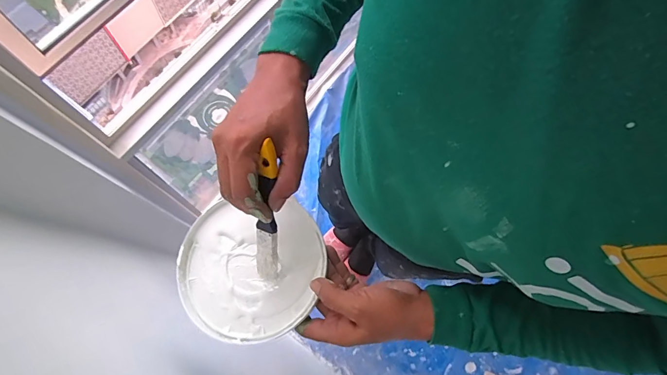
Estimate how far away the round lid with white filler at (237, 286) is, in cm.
45.0
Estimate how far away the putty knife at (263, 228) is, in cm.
39.4
